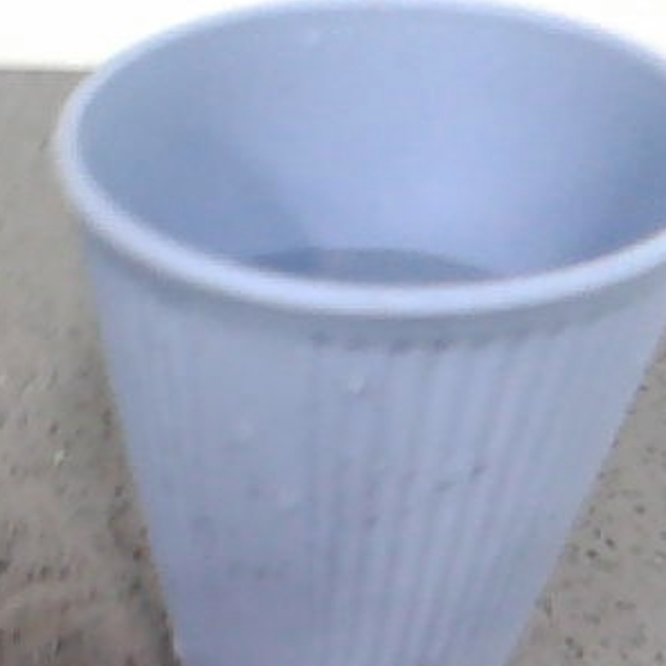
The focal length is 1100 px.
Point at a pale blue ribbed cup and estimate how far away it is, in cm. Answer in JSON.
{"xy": [397, 228], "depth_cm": 18.1}
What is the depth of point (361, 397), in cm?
11.8
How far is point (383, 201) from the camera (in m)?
0.179
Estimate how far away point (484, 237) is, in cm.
17.4
